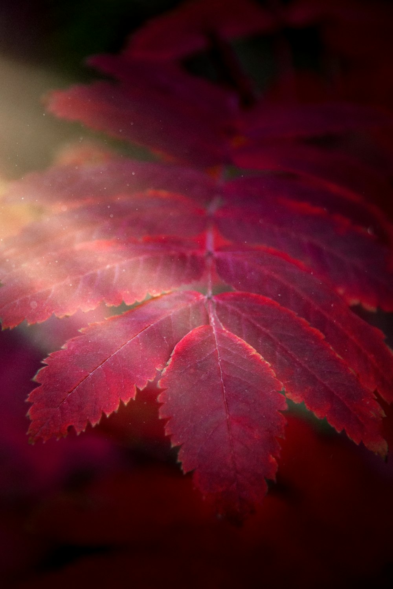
The real width of the pink leaflet at (224, 416) is roughly 0.021 m.
The pink leaflet at (224, 416) has a depth from the camera of 0.085 m.
